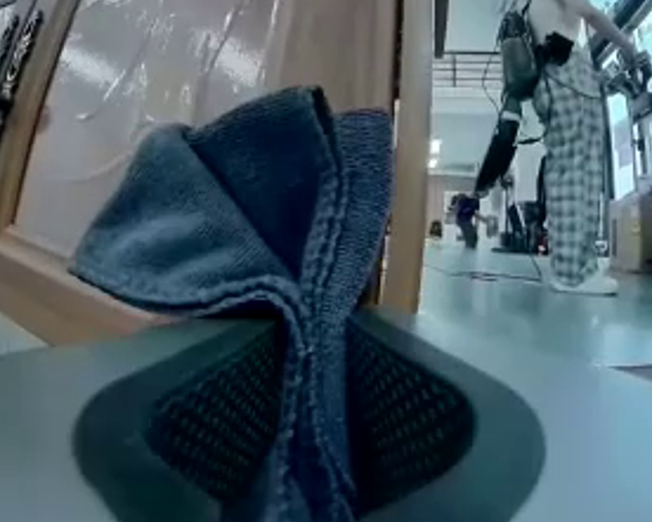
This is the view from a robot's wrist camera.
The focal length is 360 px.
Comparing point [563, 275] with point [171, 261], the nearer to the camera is point [171, 261].
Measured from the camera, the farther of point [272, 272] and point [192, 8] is point [192, 8].
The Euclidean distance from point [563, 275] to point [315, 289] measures sixty inches.
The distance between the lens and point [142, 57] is six inches.
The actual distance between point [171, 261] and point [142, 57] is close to five inches.
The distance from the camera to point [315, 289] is four inches.
